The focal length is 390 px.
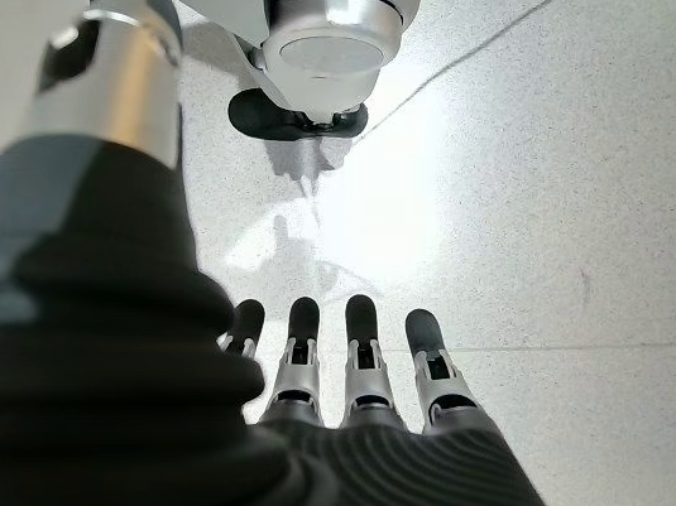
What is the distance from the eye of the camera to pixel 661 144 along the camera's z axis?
58.2 cm

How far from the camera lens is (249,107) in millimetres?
516

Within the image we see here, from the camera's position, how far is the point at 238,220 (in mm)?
541

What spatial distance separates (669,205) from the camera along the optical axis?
591mm

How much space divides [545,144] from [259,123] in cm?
38.8

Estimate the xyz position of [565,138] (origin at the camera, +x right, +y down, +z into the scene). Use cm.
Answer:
(30.8, -15.8, 55.9)

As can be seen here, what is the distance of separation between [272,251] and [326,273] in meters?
0.082

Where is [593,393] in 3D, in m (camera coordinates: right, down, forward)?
(0.358, 0.196, 0.602)

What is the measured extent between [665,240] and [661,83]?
0.217 metres

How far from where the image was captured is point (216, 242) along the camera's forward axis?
21.37 inches

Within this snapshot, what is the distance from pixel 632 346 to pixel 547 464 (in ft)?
0.681

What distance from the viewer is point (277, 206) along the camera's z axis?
1.778 feet

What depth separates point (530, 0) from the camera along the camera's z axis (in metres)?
0.530

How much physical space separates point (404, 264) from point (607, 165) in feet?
1.010

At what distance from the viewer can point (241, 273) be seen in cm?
55.0

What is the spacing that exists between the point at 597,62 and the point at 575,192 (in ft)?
0.579

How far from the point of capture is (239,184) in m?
0.536

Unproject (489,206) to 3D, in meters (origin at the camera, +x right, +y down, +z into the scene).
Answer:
(0.208, -0.065, 0.558)
